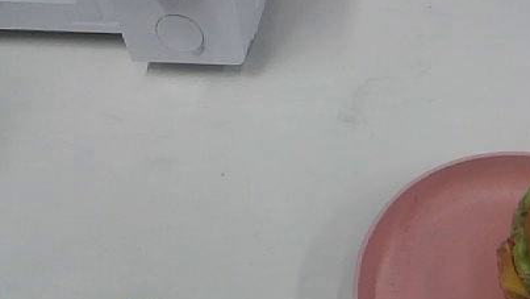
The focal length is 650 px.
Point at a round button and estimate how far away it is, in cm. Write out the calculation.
Location: (179, 32)
Endpoints: (157, 33), (203, 33)
Span in pixels = 203 - 157 = 46 px
Real span: about 3.6 cm
Depth = focal length * real span / span in pixels = 650 * 3.6 / 46 = 50.9 cm
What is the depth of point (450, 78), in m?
0.531
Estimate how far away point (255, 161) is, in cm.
47.5
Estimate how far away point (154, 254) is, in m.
0.423
